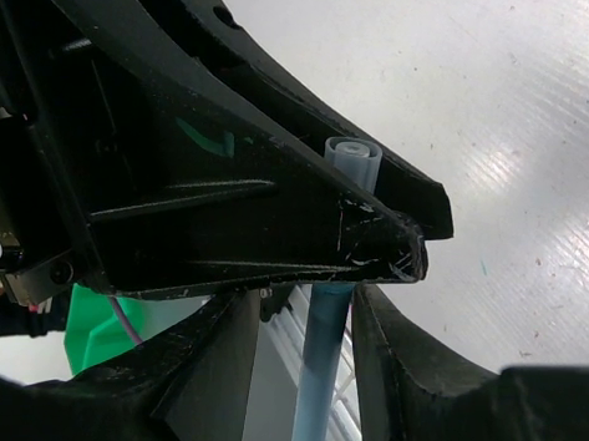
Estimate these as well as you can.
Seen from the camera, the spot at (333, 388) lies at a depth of 0.15 m.
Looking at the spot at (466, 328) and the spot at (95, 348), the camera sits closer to the spot at (466, 328).
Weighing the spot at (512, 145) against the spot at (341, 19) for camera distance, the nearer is the spot at (512, 145).
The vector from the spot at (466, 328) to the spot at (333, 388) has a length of 0.20 m.
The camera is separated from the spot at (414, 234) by 0.10 m.
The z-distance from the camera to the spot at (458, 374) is 0.07 m.
